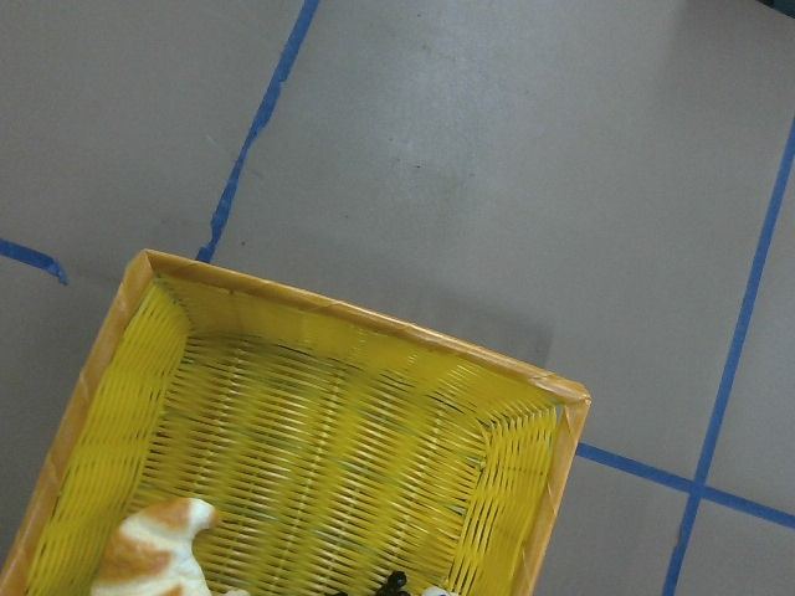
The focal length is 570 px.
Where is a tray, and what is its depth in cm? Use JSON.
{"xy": [359, 316], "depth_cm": 33.6}
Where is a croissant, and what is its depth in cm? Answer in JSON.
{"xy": [155, 558], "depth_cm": 32.6}
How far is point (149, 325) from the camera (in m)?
0.336
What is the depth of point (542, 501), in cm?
34.7
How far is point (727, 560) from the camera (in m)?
0.436
